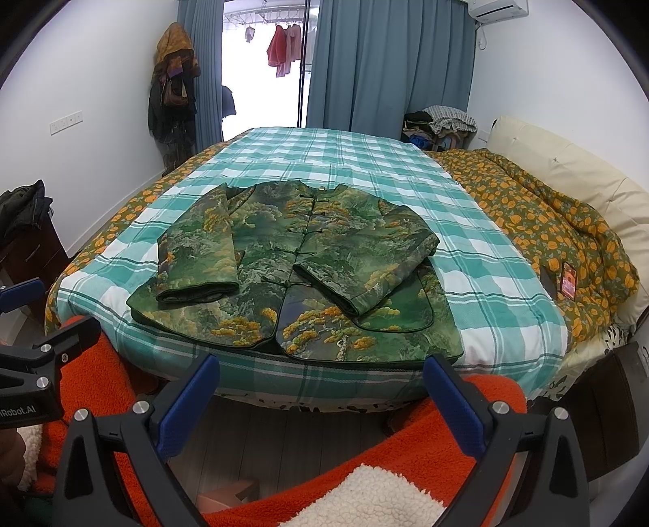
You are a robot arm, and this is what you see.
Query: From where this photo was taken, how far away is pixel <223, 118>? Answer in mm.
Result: 2551mm, roughly.
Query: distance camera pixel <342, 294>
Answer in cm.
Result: Close to 36.9cm.
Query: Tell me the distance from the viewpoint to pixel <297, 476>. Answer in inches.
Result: Close to 21.8in.
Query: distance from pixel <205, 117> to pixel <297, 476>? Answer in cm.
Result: My estimate is 314.9cm.
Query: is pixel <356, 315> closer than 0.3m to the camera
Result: No.
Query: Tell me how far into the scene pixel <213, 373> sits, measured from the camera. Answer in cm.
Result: It's about 10.5cm away.
